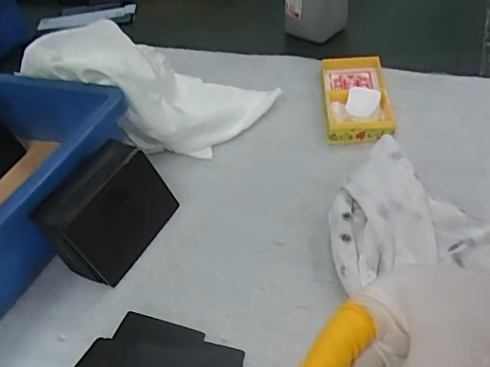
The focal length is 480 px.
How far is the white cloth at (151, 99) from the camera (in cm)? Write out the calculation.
Endpoints: (28, 45), (244, 131)
Actual span ≈ 19.8 cm
Span in pixels = √((244 − 28)² + (131 − 45)²) = 232 px
Depth = focal length × actual span ÷ span in pixels = 480 × 19.8 ÷ 232 = 41.0 cm
